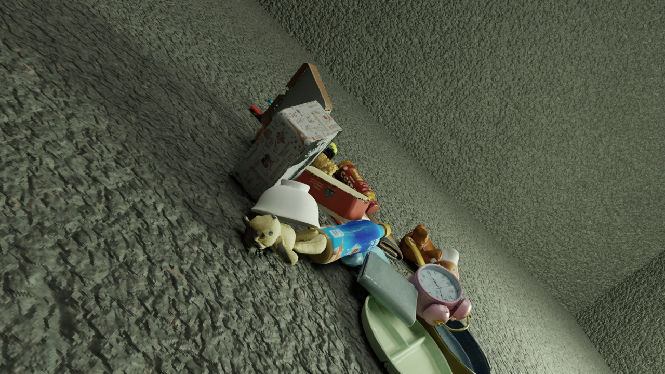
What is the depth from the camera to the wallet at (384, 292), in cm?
90.2
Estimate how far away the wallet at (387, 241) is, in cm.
122.0
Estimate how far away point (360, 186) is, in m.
1.300
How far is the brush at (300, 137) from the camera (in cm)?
115.2
